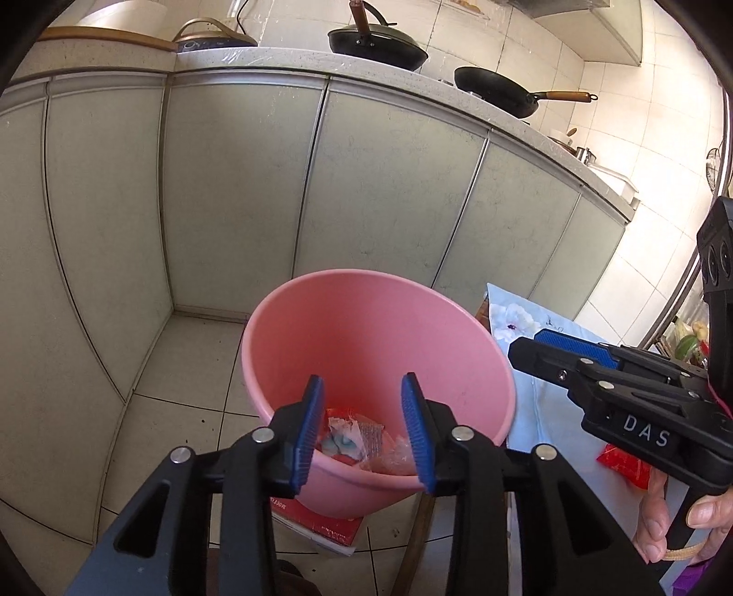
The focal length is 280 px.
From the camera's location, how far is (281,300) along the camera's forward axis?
239mm

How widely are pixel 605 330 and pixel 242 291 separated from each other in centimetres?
134.8

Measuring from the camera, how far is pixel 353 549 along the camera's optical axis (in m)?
0.281

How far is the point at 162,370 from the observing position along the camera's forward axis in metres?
0.614

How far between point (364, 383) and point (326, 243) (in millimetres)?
433

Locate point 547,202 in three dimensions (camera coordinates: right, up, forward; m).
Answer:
(0.543, 0.321, 0.668)

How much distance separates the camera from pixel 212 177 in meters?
0.544

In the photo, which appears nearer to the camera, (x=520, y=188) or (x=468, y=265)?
(x=520, y=188)

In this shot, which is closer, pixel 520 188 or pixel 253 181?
pixel 253 181

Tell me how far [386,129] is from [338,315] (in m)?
0.470

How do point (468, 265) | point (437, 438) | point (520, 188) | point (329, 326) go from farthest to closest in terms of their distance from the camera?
1. point (468, 265)
2. point (520, 188)
3. point (329, 326)
4. point (437, 438)

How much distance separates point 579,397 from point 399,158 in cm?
62.3

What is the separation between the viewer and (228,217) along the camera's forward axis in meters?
0.616

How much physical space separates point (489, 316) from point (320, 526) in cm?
33.4

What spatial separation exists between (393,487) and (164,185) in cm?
76.6

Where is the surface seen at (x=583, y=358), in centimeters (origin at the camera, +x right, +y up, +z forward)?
(10.1, -2.2, 10.1)

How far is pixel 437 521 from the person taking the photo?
493mm

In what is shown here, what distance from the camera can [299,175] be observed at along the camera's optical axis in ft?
1.904

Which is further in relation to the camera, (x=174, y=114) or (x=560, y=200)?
(x=560, y=200)

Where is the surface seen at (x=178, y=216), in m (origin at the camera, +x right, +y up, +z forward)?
(-0.478, 0.242, 0.584)

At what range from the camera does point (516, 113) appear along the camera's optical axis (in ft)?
2.214

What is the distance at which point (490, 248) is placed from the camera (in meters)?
0.754

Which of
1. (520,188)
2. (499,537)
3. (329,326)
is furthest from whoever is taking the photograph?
(520,188)
